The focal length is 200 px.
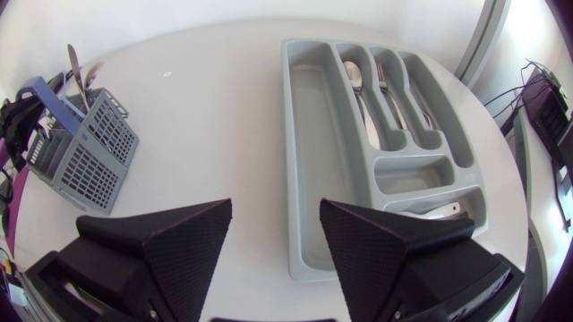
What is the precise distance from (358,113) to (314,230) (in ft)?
0.477

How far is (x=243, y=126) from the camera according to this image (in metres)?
0.291

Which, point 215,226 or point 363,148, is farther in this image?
point 363,148

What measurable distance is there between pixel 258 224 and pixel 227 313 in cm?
10.9

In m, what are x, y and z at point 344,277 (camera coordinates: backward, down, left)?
(-0.078, 0.059, -0.031)

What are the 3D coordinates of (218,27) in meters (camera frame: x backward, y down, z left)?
(-0.515, -0.373, 0.179)

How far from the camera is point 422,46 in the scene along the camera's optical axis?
531mm

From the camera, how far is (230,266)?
0.188 metres

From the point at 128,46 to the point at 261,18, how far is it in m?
0.537

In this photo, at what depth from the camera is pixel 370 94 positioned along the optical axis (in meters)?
0.301

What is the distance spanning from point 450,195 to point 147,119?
486 mm

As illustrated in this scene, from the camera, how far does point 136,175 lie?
25.1cm

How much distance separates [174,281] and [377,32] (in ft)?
2.208

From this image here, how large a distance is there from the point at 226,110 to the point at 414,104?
31.0 centimetres

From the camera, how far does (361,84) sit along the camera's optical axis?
0.319 meters

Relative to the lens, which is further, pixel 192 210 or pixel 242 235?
pixel 242 235

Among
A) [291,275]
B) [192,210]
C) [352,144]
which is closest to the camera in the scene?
[192,210]

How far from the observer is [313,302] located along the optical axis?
0.537ft

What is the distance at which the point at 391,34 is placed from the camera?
525mm

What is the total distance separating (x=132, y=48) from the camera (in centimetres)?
52.6

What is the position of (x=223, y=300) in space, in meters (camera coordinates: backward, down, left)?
(-0.166, 0.159, 0.058)

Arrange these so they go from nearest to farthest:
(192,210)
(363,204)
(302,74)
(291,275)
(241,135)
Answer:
(192,210) → (291,275) → (363,204) → (241,135) → (302,74)

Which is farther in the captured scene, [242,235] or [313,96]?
[313,96]
